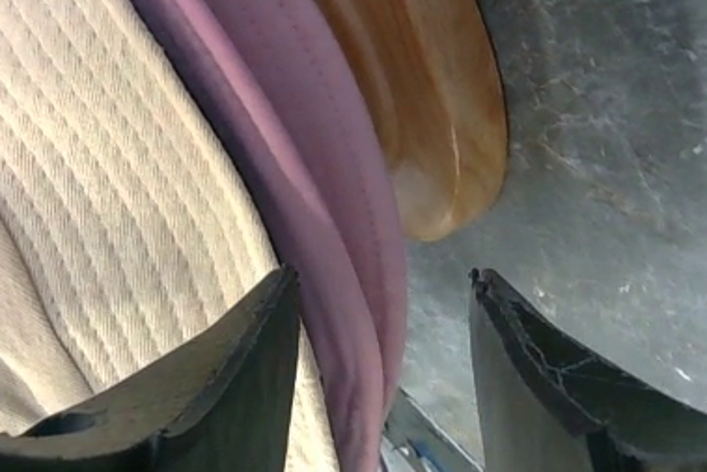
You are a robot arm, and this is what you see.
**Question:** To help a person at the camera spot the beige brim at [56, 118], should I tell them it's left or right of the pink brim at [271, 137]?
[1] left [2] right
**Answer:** [1]

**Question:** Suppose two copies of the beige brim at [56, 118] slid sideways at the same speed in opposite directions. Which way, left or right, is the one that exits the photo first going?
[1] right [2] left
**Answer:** [2]

